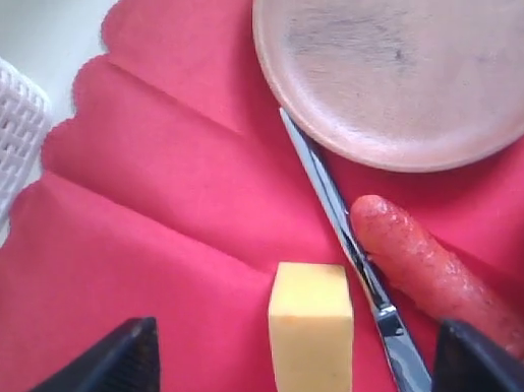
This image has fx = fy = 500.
<question>Tap the red sausage on its side farthest from the cheese. Does it scoot right or left as the camera sees it? Format: JSON</question>
<answer>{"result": "left"}</answer>
<question>To group a napkin with the red sausage, which side of the photo, left or right, should it be placed on? Format: JSON</question>
<answer>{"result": "right"}</answer>
<question>Suppose the cloth located at (171,200) moved straight down the image without any sideways drift. Would it end up in the left half of the frame? Format: JSON</question>
<answer>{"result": "yes"}</answer>
